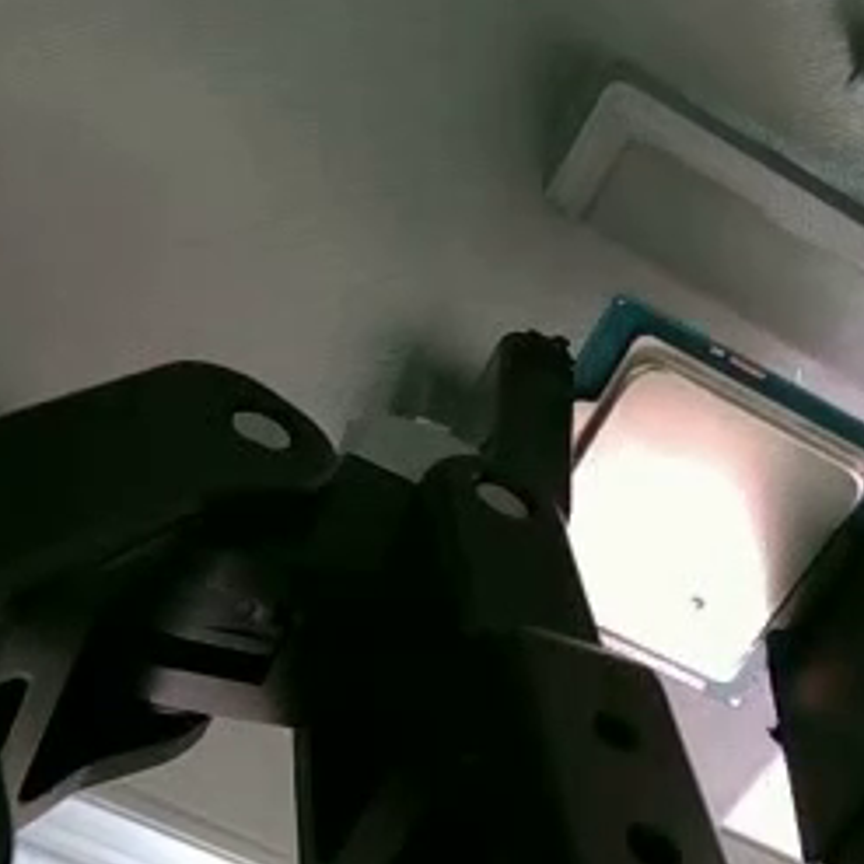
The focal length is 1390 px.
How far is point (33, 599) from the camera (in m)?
0.088
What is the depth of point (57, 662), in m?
0.096
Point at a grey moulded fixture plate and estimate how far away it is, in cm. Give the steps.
Position in the image: (827, 281)
Opposite edges: (744, 324), (825, 184)
Size in pixels = √((825 - 744)² + (324 - 184)²) = 162 px
Physical size ≈ 2.0 cm
Depth = focal length × physical size / size in pixels = 1390 × 2.0 / 162 = 17.2 cm
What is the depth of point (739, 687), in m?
0.162
